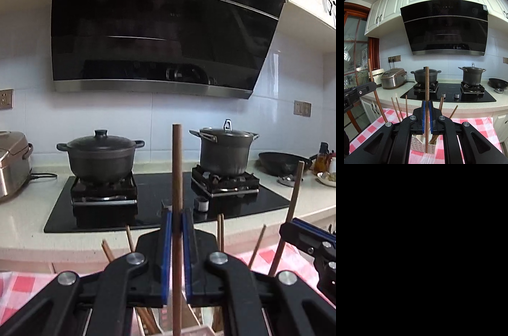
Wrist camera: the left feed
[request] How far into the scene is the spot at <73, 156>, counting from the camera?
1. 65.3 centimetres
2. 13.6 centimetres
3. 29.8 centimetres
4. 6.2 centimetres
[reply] 1
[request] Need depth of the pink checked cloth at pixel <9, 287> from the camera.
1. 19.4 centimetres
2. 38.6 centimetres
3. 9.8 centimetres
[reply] 2
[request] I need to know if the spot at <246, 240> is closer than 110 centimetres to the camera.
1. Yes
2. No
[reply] 1
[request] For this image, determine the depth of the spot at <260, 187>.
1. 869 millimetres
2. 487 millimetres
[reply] 1
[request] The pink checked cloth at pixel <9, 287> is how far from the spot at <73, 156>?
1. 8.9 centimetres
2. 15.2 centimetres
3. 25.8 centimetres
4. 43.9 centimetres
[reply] 4
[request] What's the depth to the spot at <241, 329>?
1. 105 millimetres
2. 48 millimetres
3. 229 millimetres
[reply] 2
